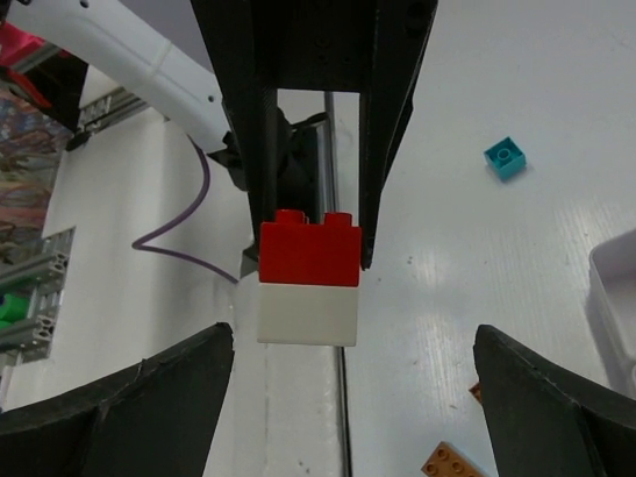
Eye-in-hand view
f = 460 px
Prompt: If someone dragged the red brick at column 309, row 250 to the white tray at column 621, row 248, would that drag bring the object closer to the camera or farther from it?
Response: Farther.

Prompt: To put the white tray at column 621, row 248 where the white brick at column 307, row 314 is, should it go right or left in the photo?
Response: Left.

Prompt: Using the red brick at column 309, row 250 as the anchor, which vertical direction in the image is the teal brick at column 504, row 157? Answer up or down.
Response: Up.

Prompt: Is the red brick at column 309, row 250 a place that the teal brick at column 504, row 157 reaches by moving closer to the camera or farther from the camera?
Response: Closer.

Prompt: Thinking about the white tray at column 621, row 248, would the white brick at column 307, row 314 need to go farther away from the camera or closer to the camera to end up in the same spot?
Response: Farther.

Prompt: Relative to the white tray at column 621, row 248, tell me if the red brick at column 309, row 250 is right or left in the image.
Response: Left.

Prompt: Which is it in the photo: is the red brick at column 309, row 250 to the left or to the right of the teal brick at column 504, row 157?
Response: Left.

